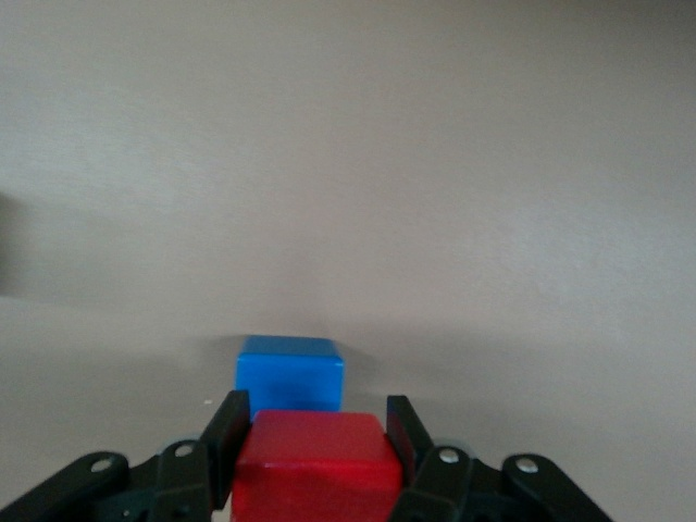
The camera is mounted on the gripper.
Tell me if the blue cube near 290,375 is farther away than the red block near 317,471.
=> yep
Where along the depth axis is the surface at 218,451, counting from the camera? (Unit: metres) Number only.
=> 0.119
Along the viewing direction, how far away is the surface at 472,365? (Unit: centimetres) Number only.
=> 25.9
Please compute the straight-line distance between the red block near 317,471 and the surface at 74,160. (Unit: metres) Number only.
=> 0.204
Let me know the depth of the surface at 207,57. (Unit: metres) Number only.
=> 0.232
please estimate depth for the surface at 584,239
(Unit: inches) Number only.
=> 10.6
